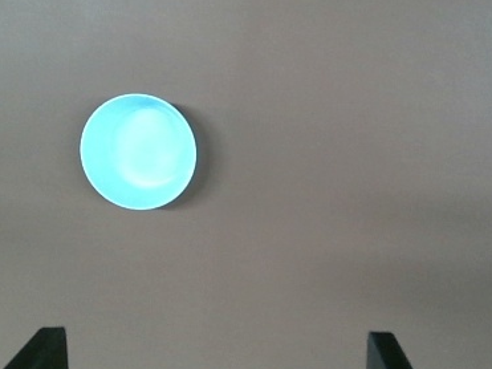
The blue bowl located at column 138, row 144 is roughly 4.7 inches across.
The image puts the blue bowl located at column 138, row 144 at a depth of 22.0 inches.
